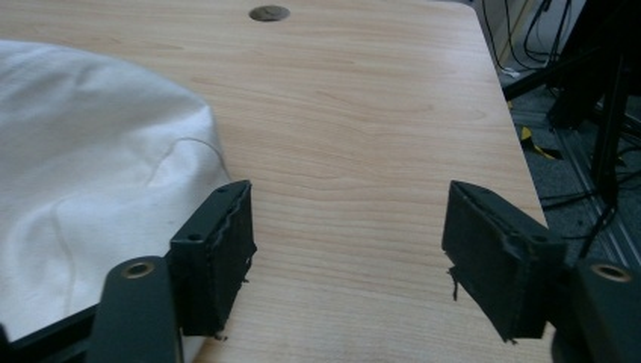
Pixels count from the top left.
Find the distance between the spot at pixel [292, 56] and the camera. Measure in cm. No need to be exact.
Somewhere near 33 centimetres.
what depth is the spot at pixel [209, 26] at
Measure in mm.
The depth is 372 millimetres.
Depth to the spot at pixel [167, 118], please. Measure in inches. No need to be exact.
Around 7 inches.
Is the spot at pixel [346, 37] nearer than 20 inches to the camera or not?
Yes
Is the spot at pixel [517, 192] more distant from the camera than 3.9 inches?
Yes
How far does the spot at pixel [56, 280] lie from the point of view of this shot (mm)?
The spot at pixel [56, 280] sits about 144 millimetres away.
